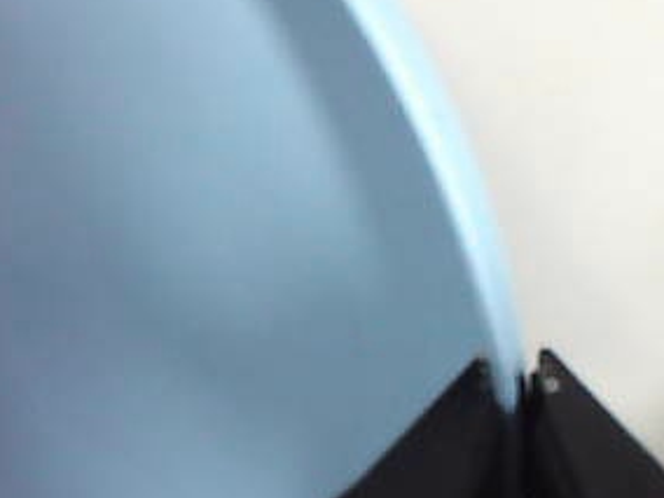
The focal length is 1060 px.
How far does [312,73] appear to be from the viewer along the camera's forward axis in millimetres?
145

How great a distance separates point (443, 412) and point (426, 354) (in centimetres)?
3.5

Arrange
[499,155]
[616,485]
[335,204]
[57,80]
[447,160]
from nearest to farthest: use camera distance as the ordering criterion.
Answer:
[616,485]
[447,160]
[335,204]
[57,80]
[499,155]

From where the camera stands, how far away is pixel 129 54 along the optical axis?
16.2 cm

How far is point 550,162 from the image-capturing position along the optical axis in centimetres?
25.9

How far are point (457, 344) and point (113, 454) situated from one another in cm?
7.6

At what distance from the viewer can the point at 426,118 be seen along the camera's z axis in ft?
0.423

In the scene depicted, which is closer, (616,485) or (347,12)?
(616,485)

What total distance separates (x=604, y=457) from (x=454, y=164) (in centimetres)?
4.5

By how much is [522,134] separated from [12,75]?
0.129 m

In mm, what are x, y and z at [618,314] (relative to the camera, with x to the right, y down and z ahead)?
(70, 17, 256)

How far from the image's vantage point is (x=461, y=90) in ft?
0.885

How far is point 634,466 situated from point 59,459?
0.425 feet

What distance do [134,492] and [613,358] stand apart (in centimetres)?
12.2

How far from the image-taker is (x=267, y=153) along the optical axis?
15.5 cm

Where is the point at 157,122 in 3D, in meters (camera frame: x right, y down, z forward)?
(-0.025, -0.019, 0.164)

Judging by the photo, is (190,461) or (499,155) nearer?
(190,461)

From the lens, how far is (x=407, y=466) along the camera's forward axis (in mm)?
101

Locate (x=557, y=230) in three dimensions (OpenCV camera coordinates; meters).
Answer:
(0.056, -0.004, 0.262)

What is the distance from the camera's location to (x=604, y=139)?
9.75 inches

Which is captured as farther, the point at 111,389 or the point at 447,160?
the point at 111,389

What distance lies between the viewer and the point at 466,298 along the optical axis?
13.8cm

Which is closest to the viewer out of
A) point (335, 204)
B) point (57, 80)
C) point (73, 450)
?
point (335, 204)
